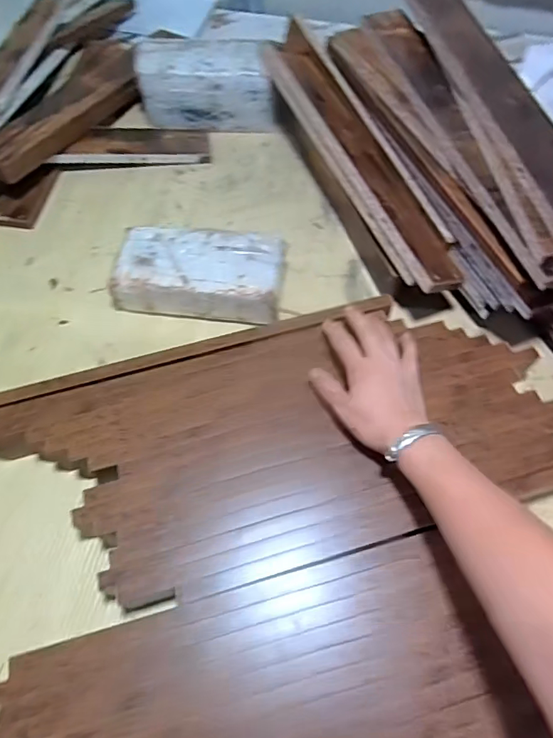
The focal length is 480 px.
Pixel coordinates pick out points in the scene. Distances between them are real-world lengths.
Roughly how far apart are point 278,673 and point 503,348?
397 millimetres

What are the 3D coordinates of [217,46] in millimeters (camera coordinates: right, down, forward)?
(-93, -508, 755)

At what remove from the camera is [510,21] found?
101.0cm

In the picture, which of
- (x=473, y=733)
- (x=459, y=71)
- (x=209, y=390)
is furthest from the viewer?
(x=459, y=71)

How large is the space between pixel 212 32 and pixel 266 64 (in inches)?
14.42

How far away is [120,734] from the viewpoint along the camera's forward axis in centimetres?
36.3

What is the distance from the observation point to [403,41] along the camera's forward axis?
629mm

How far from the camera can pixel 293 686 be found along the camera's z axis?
388 mm

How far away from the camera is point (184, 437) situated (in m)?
0.48

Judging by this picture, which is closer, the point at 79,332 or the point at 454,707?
the point at 454,707

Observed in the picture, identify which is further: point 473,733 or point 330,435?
point 330,435

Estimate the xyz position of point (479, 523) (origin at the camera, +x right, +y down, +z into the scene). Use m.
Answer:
(0.145, 0.110, 0.344)

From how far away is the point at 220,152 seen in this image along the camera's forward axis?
0.77m

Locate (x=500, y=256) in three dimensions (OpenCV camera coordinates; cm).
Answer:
(23.7, -11.9, 50.7)

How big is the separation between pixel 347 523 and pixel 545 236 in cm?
33.1

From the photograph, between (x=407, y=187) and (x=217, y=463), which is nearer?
(x=217, y=463)

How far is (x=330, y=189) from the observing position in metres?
0.73

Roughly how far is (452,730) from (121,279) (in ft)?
1.79

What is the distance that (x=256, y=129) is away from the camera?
31.57 inches

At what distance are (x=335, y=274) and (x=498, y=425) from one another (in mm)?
292

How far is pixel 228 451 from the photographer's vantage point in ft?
1.55

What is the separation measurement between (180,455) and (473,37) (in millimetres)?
597

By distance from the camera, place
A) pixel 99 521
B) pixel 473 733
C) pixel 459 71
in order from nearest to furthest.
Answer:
pixel 473 733 < pixel 99 521 < pixel 459 71
